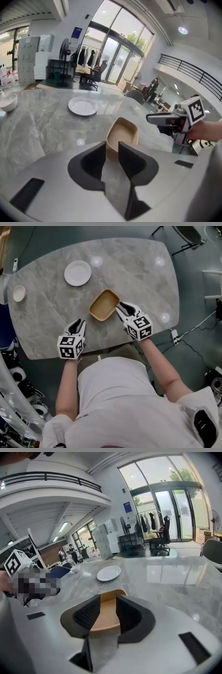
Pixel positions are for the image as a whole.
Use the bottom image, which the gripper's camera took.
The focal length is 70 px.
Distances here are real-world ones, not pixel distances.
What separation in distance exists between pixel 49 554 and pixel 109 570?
6.091 meters

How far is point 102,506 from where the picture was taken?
2622mm

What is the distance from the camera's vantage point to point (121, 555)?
106.74 inches

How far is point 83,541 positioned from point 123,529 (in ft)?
12.039

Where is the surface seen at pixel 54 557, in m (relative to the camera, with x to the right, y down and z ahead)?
(-4.592, -0.485, 4.320)

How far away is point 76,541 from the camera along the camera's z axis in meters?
4.707

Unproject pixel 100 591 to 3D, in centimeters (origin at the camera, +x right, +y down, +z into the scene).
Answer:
(-4.9, 13.7, 29.3)

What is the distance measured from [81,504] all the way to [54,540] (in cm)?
372.8

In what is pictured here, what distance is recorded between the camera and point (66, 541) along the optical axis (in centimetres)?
486.9

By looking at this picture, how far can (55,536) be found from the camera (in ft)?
12.504

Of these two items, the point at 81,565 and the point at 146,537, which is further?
the point at 146,537

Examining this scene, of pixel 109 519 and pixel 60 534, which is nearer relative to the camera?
pixel 109 519

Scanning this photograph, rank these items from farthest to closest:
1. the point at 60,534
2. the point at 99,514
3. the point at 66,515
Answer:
the point at 60,534, the point at 99,514, the point at 66,515

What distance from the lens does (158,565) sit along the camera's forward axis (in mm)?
325

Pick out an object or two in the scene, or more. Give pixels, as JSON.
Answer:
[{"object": "container", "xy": [105, 613]}]

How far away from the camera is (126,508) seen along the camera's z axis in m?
2.363

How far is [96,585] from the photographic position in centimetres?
34.2

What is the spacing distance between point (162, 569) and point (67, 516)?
3826 millimetres
